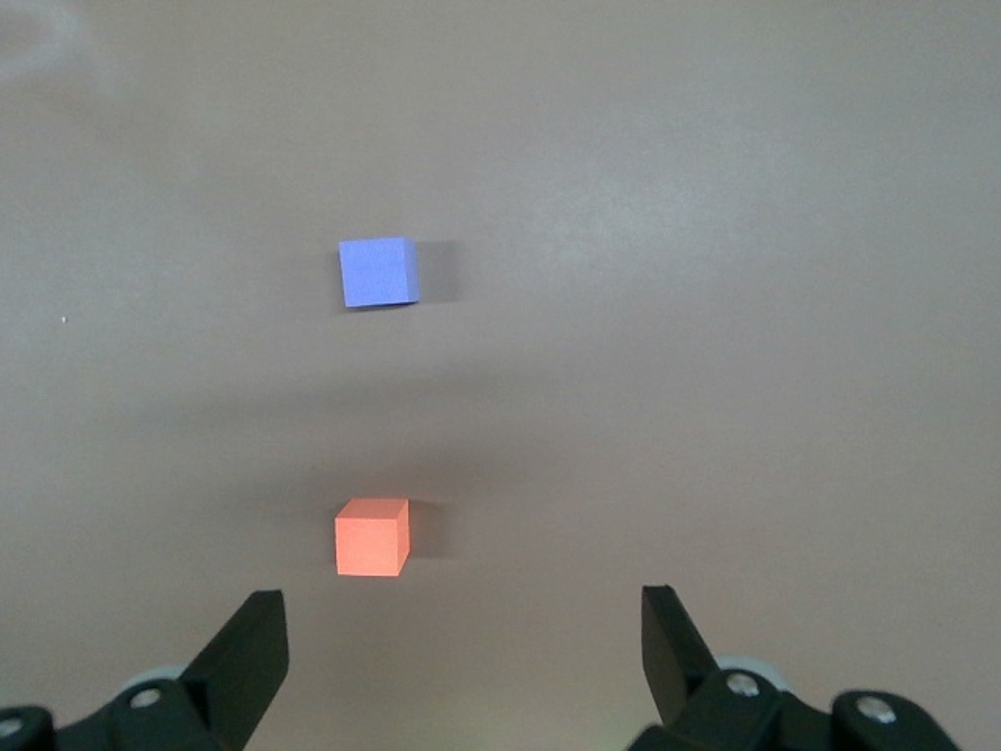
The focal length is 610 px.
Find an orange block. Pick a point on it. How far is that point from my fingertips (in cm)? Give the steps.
Where the fingertips would meet: at (464, 598), depth ≈ 16.4 cm
Orange block: at (369, 524), depth ≈ 59.4 cm
Ahead = object depth - fingertip depth = 59.4 - 16.4 = 43.0 cm
Right of the fingertips ≈ -12.1 cm
Down from the fingertips ≈ 8.5 cm
Total distance = sqrt(ahead^2 + right^2 + down^2) = sqrt(43.0^2 + (-12.1)^2 + 8.5^2) = 45.5 cm
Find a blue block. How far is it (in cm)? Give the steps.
Pixel: (377, 266)
Opposite edges: (377, 238), (382, 303)
Apparent size = sqrt((382 - 377)^2 + (303 - 238)^2) = 65 px
Actual size ≈ 5.9 cm
Distance = focal length * actual size / apparent size = 610 * 5.9 / 65 = 55.4 cm
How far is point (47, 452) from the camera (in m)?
0.66
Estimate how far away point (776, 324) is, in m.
0.60
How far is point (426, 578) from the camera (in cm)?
66.6
